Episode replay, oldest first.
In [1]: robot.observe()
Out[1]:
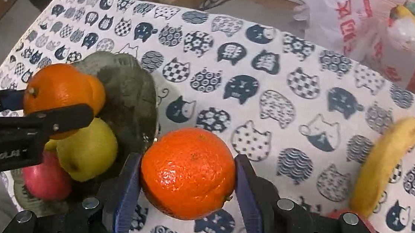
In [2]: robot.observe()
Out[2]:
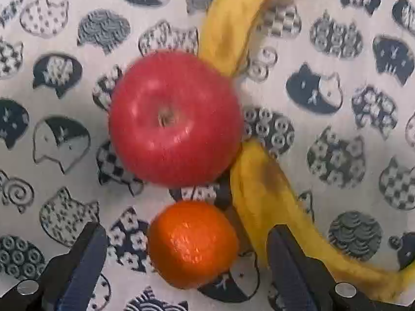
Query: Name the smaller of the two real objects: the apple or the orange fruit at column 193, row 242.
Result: The orange fruit.
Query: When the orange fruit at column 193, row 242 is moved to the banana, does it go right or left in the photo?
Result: Right.
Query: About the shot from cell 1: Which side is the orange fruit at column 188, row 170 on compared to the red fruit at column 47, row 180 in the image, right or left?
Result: Right.
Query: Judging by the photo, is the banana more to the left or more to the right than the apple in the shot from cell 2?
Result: Right.
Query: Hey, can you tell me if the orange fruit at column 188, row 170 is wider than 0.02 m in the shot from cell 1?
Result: Yes.
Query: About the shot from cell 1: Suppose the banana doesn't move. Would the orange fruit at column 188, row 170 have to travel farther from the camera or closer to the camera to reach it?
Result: Farther.
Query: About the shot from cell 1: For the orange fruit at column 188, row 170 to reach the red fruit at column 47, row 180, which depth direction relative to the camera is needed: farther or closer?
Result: Farther.
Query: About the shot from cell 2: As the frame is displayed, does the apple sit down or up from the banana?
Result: Up.
